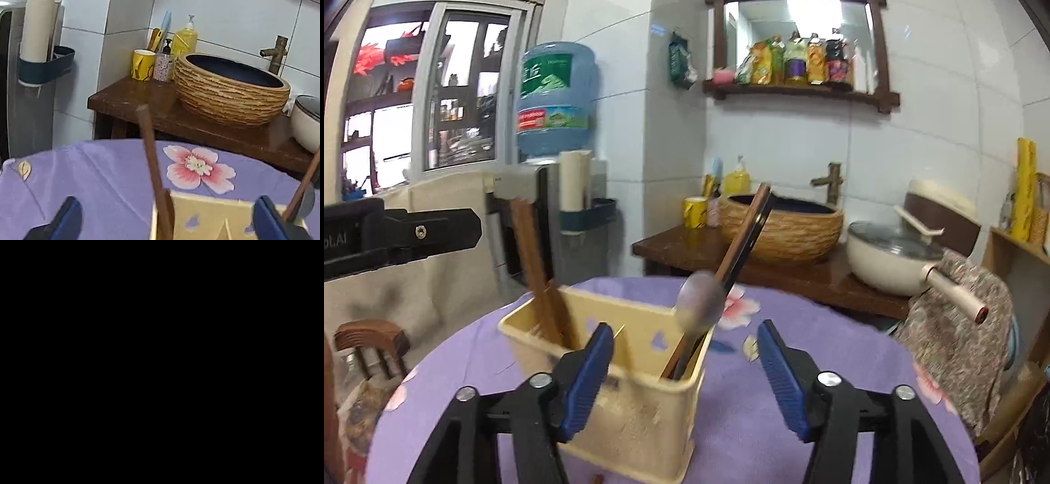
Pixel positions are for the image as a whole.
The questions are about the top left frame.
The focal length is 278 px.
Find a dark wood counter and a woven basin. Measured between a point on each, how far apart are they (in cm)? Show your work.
Dark wood counter: at (211, 132), depth ≈ 74.8 cm
Woven basin: at (230, 96), depth ≈ 72.8 cm
Gap across the image ≈ 10.9 cm
Depth gap = 74.8 - 72.8 = 2.0 cm
Straight-line distance = √(gap across the image² + depth gap²) = √(10.9² + 2.0²) = 11.1 cm
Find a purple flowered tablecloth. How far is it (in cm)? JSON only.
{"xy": [94, 187], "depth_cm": 44.0}
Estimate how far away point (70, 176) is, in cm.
44.6
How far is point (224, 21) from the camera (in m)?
1.060
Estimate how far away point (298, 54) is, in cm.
102.6
